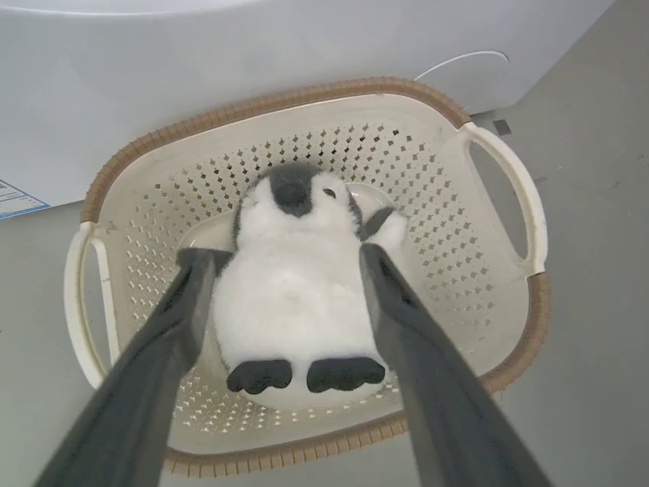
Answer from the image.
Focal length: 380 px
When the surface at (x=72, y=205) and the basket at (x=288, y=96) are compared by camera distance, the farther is the surface at (x=72, y=205).
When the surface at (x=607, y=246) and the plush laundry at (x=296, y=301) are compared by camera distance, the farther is the surface at (x=607, y=246).
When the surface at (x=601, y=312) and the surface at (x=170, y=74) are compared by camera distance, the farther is the surface at (x=601, y=312).
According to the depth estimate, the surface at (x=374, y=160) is 0.402 metres from the camera.
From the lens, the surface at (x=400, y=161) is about 0.392 metres away.
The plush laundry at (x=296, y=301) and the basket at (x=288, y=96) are 0.168 metres apart.
